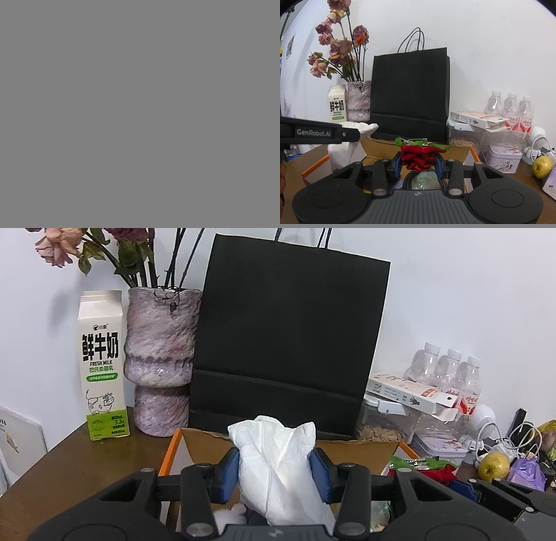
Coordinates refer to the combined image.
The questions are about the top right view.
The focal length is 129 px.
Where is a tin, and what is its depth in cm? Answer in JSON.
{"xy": [502, 158], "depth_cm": 28.5}
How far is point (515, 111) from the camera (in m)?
0.35
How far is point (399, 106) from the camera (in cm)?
37.9
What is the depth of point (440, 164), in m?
0.10
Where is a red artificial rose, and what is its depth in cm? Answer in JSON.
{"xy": [418, 157], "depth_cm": 12.1}
